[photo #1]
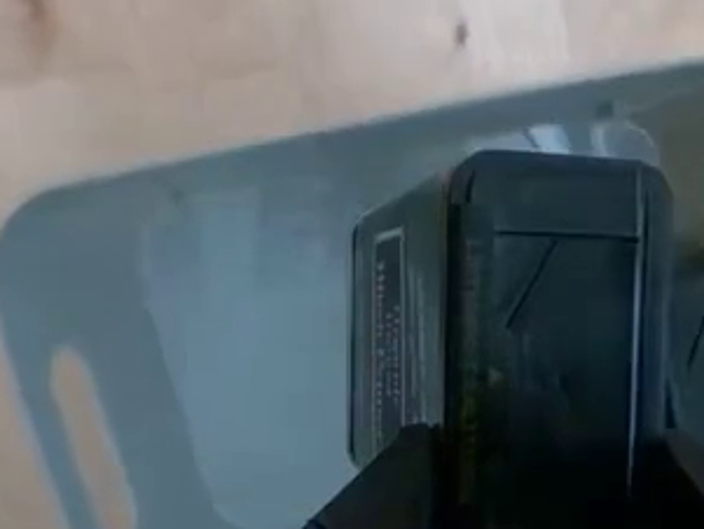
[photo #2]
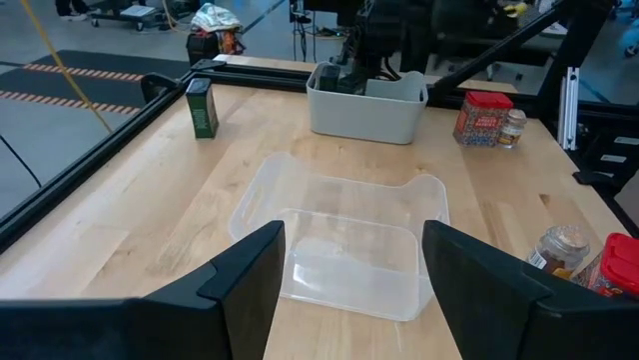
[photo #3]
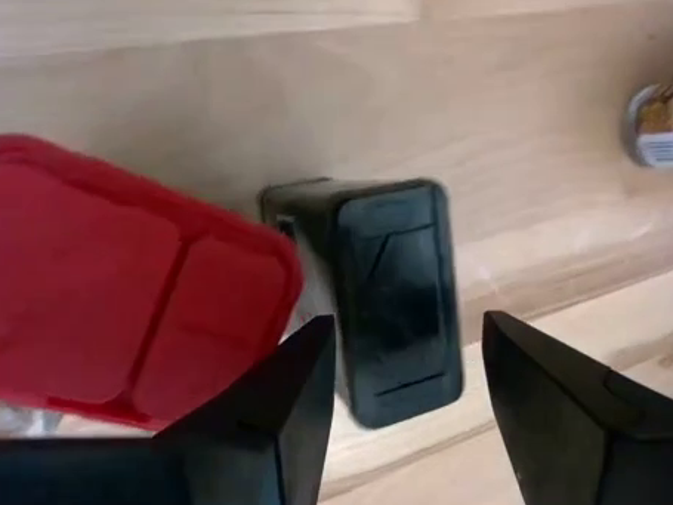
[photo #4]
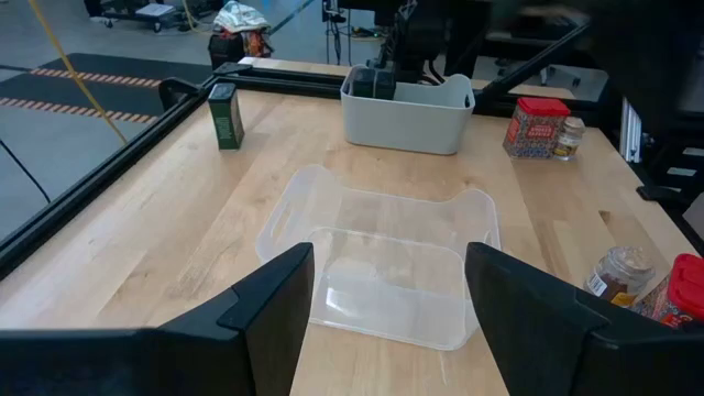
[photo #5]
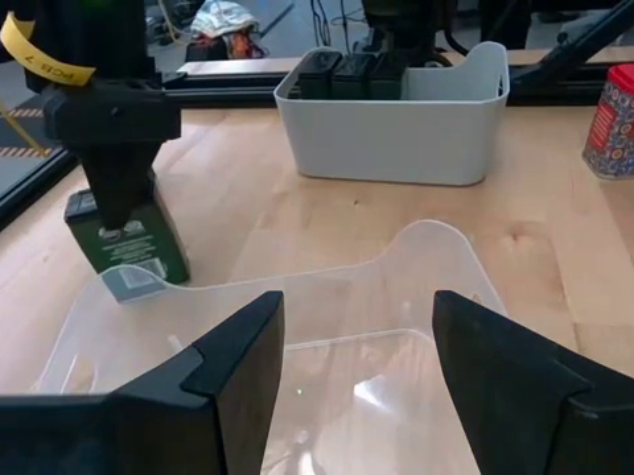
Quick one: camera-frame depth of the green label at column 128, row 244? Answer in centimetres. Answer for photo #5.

28.8 cm

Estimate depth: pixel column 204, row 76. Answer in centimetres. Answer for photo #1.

25.8 cm

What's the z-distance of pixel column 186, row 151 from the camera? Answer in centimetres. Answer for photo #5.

49.1 cm

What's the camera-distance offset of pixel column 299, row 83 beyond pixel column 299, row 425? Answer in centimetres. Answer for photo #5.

17.1 cm

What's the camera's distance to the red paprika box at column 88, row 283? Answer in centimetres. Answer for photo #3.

9.0 cm

